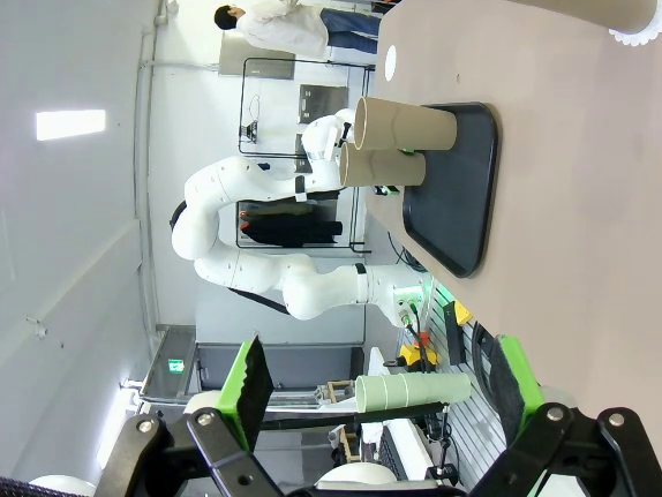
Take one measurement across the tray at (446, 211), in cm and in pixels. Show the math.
Physical span: about 26.4 cm
Opposite edges: (439, 261), (461, 104)
Span in pixels = sqrt((461 - 439)^2 + (261 - 104)^2) = 159 px
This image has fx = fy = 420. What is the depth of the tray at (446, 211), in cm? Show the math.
Depth = focal length * physical span / span in pixels = 420 * 26.4 / 159 = 69.7 cm
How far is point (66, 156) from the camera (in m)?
2.296
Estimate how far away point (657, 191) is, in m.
0.293
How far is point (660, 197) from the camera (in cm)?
29.0
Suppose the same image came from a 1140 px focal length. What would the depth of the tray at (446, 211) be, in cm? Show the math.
Depth = focal length * physical span / span in pixels = 1140 * 26.4 / 159 = 189.3 cm
